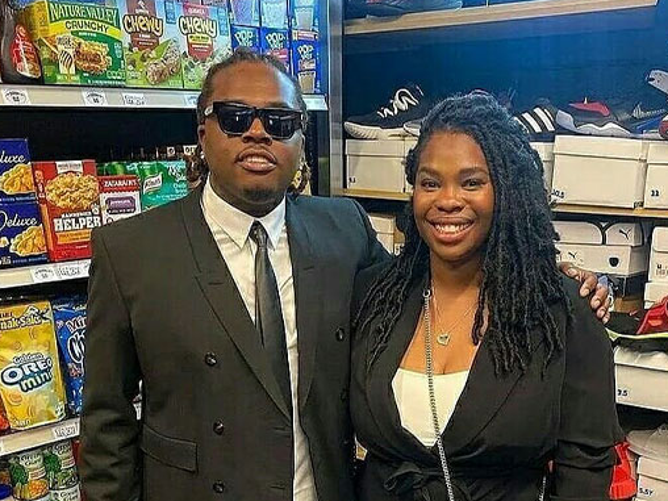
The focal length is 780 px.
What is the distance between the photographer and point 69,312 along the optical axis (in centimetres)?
199

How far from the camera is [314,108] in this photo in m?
2.50

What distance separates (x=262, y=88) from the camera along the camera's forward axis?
1.42 m

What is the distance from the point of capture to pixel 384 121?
8.48 ft

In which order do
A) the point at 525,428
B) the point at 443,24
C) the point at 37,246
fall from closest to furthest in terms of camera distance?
the point at 525,428 < the point at 37,246 < the point at 443,24

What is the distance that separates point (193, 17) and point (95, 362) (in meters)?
1.06

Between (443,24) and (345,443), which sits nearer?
(345,443)

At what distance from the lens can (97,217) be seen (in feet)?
6.54

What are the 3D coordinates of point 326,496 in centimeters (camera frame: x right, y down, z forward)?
(-1, 47, 149)

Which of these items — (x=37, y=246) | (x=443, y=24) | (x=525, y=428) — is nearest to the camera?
(x=525, y=428)

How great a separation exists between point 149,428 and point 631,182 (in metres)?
1.37

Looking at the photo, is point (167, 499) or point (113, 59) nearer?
point (167, 499)

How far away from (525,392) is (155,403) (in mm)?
675

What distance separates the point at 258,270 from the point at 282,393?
23 centimetres

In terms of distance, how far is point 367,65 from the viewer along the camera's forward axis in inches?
120

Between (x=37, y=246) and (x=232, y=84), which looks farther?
(x=37, y=246)

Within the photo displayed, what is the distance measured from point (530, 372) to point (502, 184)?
33 cm

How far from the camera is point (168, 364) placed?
4.65ft

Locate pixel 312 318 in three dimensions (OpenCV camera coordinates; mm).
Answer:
(-40, 129, 1460)

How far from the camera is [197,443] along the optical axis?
4.72ft

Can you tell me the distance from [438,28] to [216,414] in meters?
1.52

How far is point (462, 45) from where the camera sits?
2.79 meters

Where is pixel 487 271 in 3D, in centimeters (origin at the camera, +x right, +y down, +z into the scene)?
(28, 4, 141)
